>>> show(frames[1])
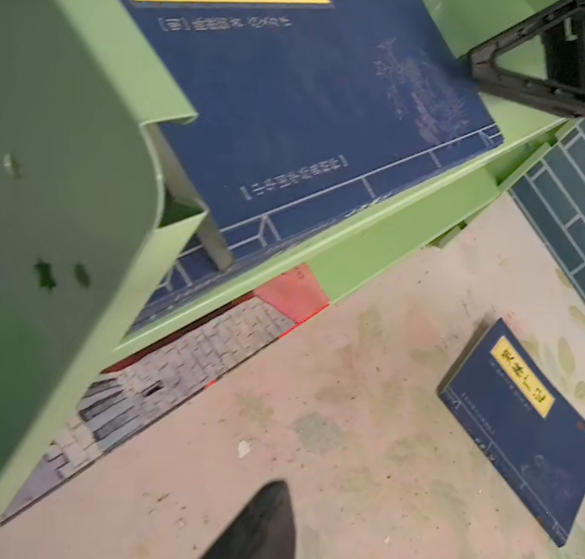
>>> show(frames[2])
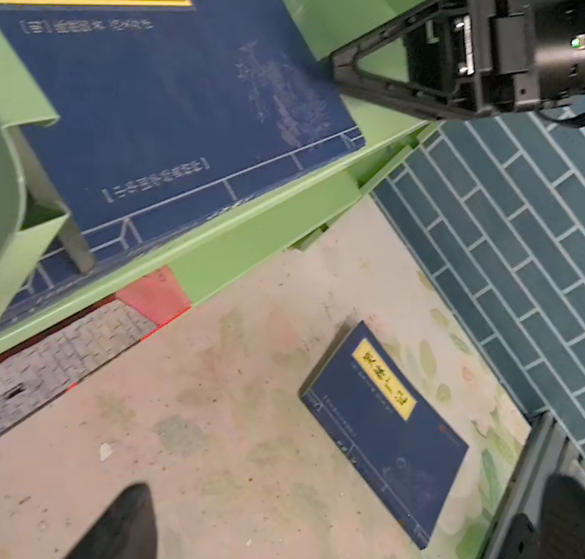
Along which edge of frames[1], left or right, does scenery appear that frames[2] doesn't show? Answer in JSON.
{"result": "left"}
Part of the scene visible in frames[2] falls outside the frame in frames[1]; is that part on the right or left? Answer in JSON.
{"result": "right"}
